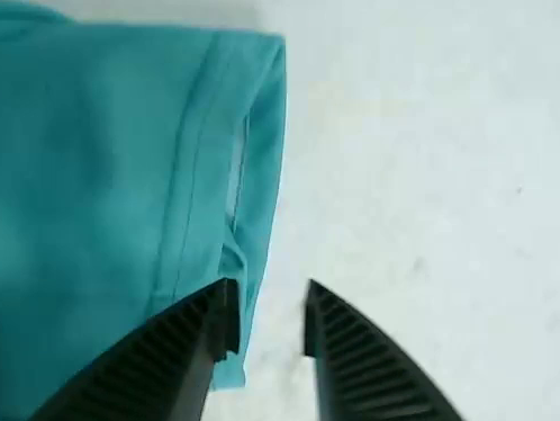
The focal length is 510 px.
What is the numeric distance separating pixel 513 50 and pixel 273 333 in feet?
0.459

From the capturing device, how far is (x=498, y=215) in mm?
200

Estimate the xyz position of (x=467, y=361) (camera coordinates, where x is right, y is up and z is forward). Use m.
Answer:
(0.075, -0.061, 0.204)

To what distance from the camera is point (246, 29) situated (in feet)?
0.605

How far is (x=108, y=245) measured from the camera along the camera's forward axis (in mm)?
162

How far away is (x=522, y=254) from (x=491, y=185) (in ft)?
0.101

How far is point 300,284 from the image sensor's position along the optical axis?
0.194m

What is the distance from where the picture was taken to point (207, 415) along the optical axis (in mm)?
195

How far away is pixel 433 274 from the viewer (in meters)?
0.199

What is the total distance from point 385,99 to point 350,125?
0.016m

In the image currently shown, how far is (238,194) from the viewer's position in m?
0.179

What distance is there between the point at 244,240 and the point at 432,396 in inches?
3.97

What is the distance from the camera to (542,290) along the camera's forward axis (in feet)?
0.672

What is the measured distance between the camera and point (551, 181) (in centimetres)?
20.1

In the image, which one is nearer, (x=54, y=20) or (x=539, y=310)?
(x=54, y=20)

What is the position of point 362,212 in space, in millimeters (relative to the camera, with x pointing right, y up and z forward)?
(31, -1, 194)

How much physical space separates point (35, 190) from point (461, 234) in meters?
0.154

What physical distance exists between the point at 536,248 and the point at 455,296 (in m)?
0.037

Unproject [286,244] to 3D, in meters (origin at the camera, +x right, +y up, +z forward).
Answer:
(0.002, -0.013, 0.192)
